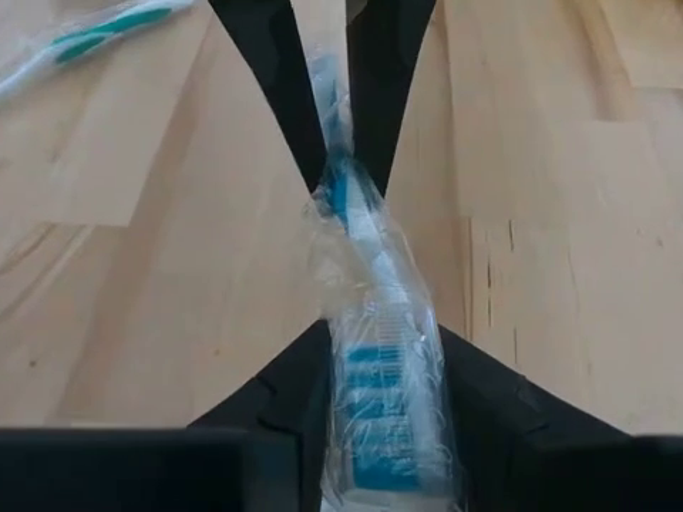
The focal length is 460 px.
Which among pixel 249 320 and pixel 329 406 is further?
pixel 249 320

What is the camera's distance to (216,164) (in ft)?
0.69

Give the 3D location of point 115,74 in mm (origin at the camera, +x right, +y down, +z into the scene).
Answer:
(-120, -97, 246)

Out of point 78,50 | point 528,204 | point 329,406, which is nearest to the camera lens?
point 329,406

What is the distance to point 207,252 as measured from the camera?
186 mm

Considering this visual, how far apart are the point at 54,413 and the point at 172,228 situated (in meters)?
0.08

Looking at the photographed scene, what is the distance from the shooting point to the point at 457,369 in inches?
3.09

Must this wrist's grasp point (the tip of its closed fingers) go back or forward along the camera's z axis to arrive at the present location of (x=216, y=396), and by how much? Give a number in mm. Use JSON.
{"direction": "forward", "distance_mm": 47}

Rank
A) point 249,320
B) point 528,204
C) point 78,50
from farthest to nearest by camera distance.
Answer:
point 78,50
point 528,204
point 249,320

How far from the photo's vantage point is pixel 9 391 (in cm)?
15.8

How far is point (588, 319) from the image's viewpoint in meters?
0.17

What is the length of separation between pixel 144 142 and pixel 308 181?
0.440ft

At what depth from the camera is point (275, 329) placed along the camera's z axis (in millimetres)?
169

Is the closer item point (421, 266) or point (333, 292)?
point (333, 292)

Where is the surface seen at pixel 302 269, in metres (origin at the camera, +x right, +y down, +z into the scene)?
(-0.015, 0.005, 0.182)

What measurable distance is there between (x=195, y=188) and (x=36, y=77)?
0.405 feet

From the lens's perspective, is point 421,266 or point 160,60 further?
point 160,60

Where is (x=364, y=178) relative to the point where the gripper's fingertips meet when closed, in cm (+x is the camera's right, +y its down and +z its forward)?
(-0.4, -3.9, 0.9)

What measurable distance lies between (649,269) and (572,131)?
7.6 centimetres

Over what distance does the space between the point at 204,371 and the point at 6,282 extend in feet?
0.30

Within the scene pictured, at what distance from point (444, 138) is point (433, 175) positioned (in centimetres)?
2.4

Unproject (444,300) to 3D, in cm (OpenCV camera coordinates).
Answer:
(3.9, 1.7, 17.4)

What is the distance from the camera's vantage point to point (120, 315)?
172 mm

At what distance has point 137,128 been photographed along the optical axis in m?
0.22

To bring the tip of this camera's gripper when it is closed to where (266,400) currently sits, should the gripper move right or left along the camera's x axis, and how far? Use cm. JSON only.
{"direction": "left", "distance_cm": 2.1}

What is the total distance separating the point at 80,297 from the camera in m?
0.18

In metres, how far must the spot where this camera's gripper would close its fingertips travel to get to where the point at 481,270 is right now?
0.09
